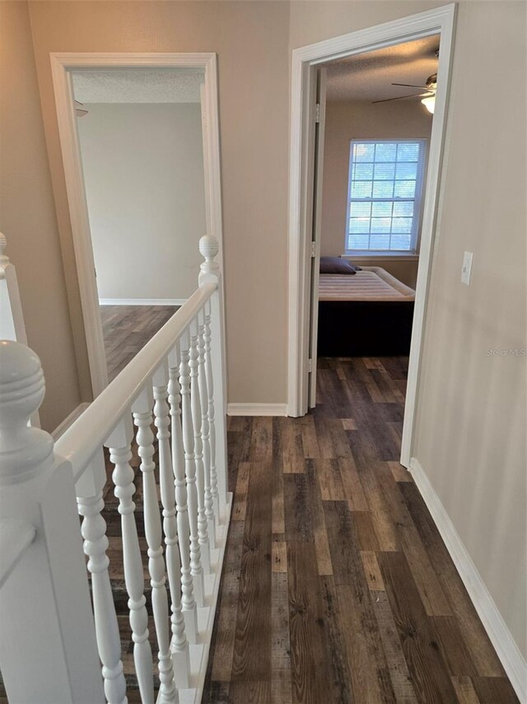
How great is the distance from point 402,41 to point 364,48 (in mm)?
193

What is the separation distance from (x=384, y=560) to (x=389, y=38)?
2.31m

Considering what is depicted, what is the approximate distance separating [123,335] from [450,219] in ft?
12.7

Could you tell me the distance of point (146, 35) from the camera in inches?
97.3

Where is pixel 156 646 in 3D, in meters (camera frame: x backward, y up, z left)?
(-1.55, -1.01, 0.37)

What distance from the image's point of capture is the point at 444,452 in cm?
204

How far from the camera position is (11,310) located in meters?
1.94

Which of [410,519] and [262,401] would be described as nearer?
[410,519]

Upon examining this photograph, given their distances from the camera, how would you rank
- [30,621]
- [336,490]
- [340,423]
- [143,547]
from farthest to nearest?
[340,423]
[336,490]
[143,547]
[30,621]

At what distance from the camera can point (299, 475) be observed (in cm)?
245

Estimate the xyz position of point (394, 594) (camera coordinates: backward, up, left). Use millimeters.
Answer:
(-1715, -925, -498)

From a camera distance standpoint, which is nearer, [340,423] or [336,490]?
[336,490]

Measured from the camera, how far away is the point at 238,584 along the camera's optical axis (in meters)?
1.76

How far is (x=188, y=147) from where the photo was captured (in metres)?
5.84

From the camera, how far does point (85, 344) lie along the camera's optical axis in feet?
9.79

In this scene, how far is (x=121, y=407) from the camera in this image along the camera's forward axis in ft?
2.47

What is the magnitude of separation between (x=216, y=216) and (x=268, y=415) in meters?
1.36

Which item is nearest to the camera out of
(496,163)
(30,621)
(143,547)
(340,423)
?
(30,621)

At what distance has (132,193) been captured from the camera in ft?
20.0

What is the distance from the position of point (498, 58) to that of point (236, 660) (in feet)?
7.24

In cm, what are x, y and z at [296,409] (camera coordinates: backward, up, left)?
(-306, -39, -23)

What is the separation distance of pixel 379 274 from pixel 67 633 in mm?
5692
